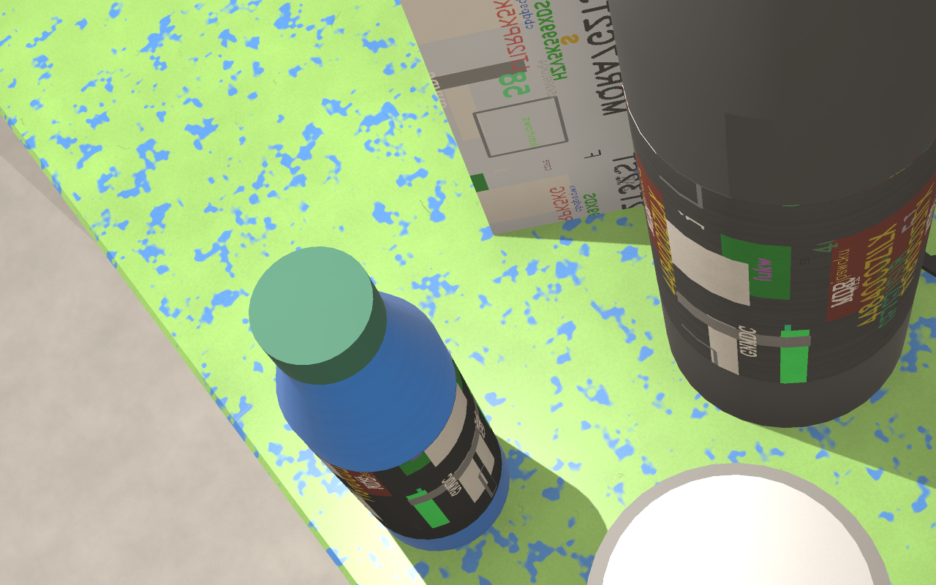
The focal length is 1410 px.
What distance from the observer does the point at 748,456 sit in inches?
17.25

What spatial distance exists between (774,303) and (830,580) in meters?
0.080

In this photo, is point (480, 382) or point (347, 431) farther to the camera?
point (480, 382)

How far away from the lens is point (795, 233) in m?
0.318

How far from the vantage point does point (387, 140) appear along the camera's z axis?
51.2 centimetres

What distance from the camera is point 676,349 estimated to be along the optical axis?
1.438 feet

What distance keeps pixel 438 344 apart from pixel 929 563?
0.166 m

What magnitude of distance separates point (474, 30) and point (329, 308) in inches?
3.85

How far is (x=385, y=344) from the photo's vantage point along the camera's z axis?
0.339 meters

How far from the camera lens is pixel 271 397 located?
478 millimetres

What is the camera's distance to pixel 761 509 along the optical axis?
0.308 meters

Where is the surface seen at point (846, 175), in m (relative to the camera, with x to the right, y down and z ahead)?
(0.079, -0.025, 0.295)

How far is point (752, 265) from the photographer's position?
337 millimetres

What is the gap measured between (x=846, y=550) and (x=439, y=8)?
6.73 inches

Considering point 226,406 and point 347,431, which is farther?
point 226,406

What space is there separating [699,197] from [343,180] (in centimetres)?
21.5

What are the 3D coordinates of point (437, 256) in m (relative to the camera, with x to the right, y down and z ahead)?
(-0.011, -0.013, 0.488)

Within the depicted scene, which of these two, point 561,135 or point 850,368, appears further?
point 561,135

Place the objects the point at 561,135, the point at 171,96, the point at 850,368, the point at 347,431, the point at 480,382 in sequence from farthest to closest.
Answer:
the point at 171,96
the point at 480,382
the point at 561,135
the point at 850,368
the point at 347,431

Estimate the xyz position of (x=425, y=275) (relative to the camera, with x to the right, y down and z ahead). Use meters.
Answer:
(-0.015, -0.006, 0.486)

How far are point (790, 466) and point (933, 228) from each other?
9.3 centimetres

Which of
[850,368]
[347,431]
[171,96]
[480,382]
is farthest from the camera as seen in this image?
[171,96]

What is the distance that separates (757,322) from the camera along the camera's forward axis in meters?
0.368
